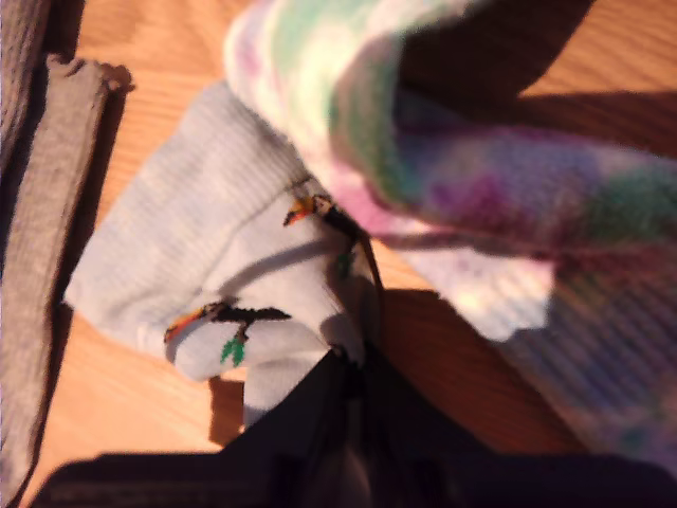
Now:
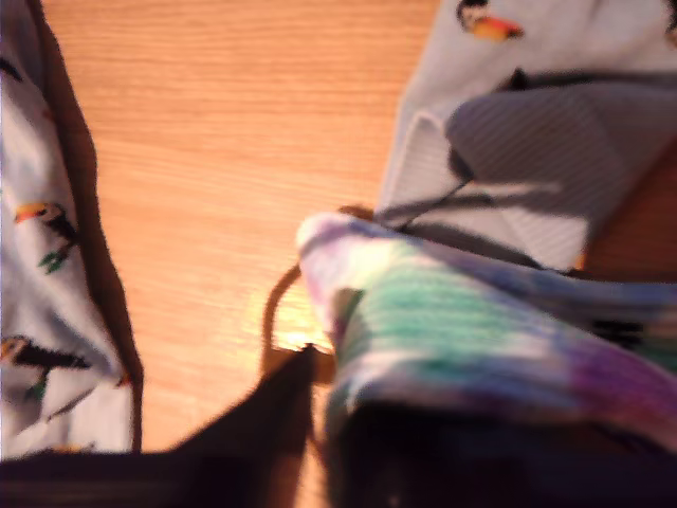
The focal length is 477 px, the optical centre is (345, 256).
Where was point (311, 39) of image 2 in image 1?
out of view
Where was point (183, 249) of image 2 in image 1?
out of view
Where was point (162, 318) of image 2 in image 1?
out of view
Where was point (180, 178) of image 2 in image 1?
out of view
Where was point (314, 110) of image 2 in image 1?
out of view
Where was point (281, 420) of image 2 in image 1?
on the gripper
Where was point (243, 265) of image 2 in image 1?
out of view
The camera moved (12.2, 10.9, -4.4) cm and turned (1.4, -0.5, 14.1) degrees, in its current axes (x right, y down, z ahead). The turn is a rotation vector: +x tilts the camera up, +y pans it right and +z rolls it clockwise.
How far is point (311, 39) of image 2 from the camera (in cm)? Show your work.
Same point in image 1: out of view, so can't triangulate
Estimated depth ≈ 15.6 cm
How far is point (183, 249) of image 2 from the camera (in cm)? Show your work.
Same point in image 1: out of view, so can't triangulate
Estimated depth ≈ 16.7 cm
